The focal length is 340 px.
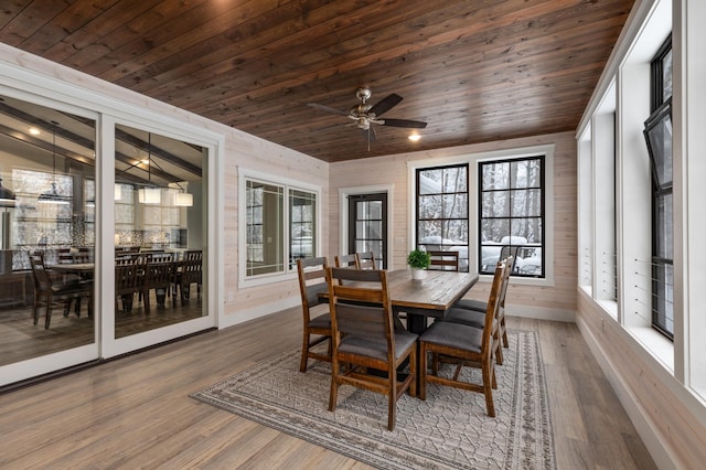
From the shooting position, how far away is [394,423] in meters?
2.12

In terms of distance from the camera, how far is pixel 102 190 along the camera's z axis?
3.19m

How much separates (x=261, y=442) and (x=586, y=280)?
424 centimetres

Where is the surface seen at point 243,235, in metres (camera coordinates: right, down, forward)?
(-1.54, 0.01, 4.77)

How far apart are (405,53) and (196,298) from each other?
11.7 feet

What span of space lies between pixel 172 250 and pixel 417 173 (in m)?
3.96

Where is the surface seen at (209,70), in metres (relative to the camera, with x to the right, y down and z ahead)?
(-1.27, -1.45, 2.99)

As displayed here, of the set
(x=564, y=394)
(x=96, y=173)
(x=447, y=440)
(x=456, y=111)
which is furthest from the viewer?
(x=456, y=111)

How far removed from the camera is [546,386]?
8.85 ft

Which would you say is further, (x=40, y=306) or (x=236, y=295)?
(x=236, y=295)

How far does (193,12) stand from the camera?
223cm

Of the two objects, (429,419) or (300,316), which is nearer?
(429,419)

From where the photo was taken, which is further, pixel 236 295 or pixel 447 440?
pixel 236 295

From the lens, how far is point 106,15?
227 centimetres

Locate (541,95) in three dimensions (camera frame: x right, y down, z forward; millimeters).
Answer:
(1942, -1441, 3508)

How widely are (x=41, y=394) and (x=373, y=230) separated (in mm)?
4867

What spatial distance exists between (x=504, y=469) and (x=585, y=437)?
2.19ft

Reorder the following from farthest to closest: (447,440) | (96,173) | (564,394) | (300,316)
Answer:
(300,316) → (96,173) → (564,394) → (447,440)

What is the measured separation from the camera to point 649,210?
2.47 m

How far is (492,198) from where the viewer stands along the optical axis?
5316 mm

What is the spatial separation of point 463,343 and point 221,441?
1.65 meters

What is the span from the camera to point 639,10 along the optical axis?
2039 millimetres

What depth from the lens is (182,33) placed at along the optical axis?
246 centimetres
